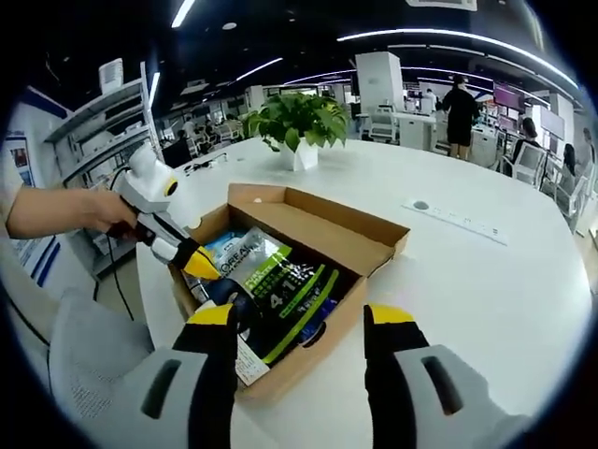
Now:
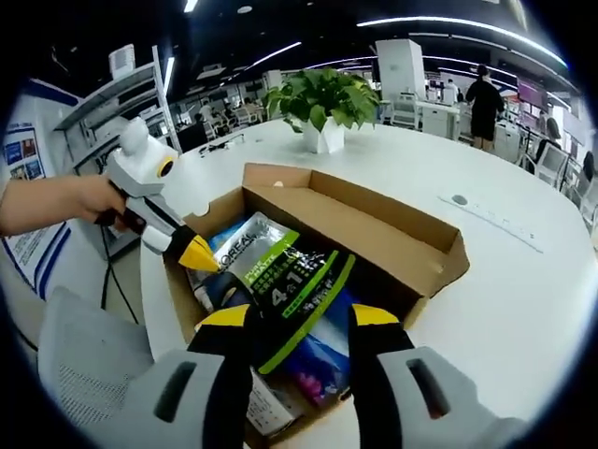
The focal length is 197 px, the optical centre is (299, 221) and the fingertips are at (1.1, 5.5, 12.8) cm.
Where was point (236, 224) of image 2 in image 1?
[224, 236]
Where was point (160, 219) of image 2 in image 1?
[166, 232]
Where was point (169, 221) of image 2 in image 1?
[175, 234]
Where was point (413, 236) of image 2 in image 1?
[370, 237]
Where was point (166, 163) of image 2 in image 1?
[172, 184]
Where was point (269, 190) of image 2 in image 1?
[250, 206]
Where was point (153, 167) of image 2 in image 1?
[161, 188]
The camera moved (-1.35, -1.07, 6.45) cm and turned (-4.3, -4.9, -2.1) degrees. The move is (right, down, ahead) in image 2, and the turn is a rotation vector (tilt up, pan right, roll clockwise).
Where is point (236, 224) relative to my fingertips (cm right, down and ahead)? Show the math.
Same point in image 1: (224, 236)
Lens distortion: small
Without the rotation = (224, 236) rotated by (4.3, 4.9, 2.1) degrees = (243, 219)
Parallax in x = 243 − 236 = 7 px, too small to triangulate
Depth ≈ 32.0 cm
Right of the camera ≈ -10.5 cm
Down from the camera ≈ 0.6 cm
Offset = (right, down, depth) − fingertips = (-10.5, 0.6, 32.0) − (1.1, 5.5, 12.8) = (-11.6, -4.9, 19.2) cm
Between the fingers? no
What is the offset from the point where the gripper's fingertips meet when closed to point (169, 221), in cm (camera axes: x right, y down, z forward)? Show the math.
Same point in image 1: (175, 234)
Lens distortion: too large to triangulate
Depth ≈ 19.5 cm
Right of the camera ≈ -15.2 cm
Down from the camera ≈ 0.0 cm
Offset = (right, down, depth) − fingertips = (-15.2, 0.0, 19.5) − (1.1, 5.5, 12.8) = (-16.3, -5.5, 6.7) cm
Between the fingers? no
